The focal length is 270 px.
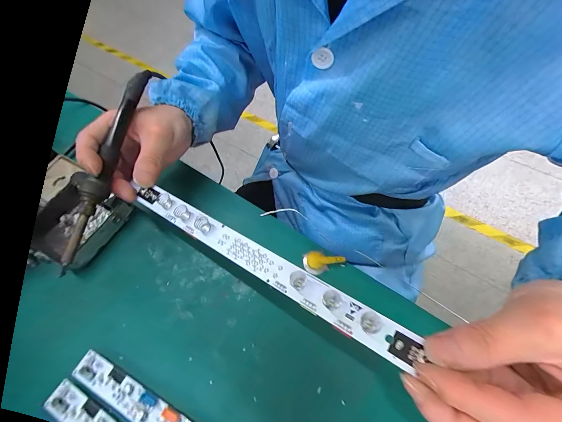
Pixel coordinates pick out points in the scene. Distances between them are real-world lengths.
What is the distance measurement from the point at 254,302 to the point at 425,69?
0.806ft

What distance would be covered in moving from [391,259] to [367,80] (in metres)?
0.292

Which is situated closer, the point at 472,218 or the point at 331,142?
the point at 331,142

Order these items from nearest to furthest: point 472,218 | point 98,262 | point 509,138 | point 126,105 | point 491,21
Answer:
point 491,21 < point 509,138 < point 126,105 < point 98,262 < point 472,218

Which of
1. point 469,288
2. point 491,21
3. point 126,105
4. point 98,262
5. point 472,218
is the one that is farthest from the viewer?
point 472,218

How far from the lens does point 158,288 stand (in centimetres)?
27.7

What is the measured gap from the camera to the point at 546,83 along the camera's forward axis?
6.75 inches

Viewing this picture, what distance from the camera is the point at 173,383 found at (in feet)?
0.758

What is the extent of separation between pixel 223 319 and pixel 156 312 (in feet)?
0.219

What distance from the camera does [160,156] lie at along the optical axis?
0.851 ft

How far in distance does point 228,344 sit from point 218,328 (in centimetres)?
1.8

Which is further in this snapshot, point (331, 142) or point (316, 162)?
point (316, 162)

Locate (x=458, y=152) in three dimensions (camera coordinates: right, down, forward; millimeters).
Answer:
(149, -49, 226)

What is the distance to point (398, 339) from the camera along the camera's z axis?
6.19 inches

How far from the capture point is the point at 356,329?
0.164 metres

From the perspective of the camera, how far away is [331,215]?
43.0cm

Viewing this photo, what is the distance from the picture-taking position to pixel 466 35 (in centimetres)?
17.5

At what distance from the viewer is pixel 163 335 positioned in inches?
10.02

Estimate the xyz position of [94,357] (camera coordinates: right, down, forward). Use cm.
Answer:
(-16.6, 13.0, 23.8)

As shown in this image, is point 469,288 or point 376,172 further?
point 469,288

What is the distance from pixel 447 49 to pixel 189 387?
0.329 meters

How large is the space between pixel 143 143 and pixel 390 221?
13.39 inches

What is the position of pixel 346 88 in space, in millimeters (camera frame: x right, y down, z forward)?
(57, -107, 235)
